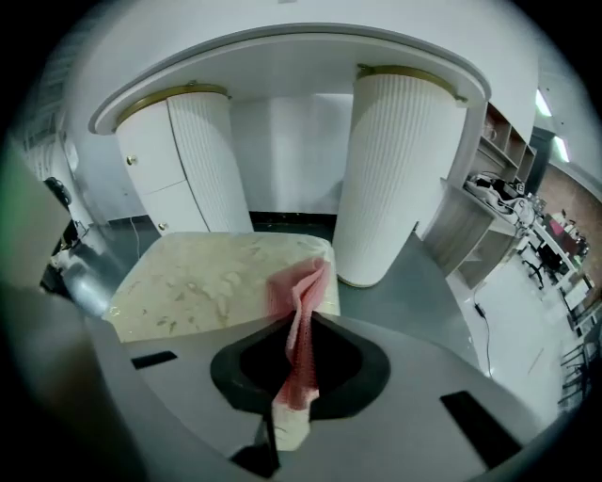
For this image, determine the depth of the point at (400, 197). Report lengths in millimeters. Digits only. 316
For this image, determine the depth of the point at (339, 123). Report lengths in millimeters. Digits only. 558
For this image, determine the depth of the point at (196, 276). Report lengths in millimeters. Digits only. 146
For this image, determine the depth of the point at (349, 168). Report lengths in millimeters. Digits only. 396
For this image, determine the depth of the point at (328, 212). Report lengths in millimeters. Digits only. 896
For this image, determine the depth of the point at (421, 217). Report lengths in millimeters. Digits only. 798
